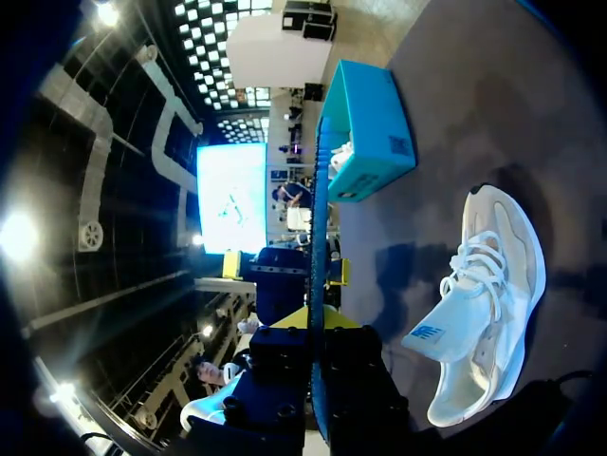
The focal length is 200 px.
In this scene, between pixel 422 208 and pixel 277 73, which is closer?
pixel 422 208

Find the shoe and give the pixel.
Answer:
(484, 313)

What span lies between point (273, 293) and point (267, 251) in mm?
58

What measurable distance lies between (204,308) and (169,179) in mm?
4511

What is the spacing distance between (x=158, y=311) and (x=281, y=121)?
700.6 centimetres

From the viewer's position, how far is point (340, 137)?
0.72m

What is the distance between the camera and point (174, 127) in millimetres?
4304

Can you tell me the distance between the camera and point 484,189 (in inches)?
6.33

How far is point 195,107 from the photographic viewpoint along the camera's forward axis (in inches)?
197.07

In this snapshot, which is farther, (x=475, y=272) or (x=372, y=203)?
(x=372, y=203)

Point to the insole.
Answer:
[469, 385]

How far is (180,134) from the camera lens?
4.67 meters

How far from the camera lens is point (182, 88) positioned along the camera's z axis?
4042 mm

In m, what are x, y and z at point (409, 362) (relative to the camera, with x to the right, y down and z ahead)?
(0.212, 0.296, 0.353)

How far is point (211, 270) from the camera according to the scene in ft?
20.35

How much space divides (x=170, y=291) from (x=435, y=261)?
249.88 inches

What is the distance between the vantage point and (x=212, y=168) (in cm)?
148.0

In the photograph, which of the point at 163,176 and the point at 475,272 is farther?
the point at 163,176

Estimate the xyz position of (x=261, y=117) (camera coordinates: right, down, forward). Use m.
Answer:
(-1.958, -4.094, 5.998)
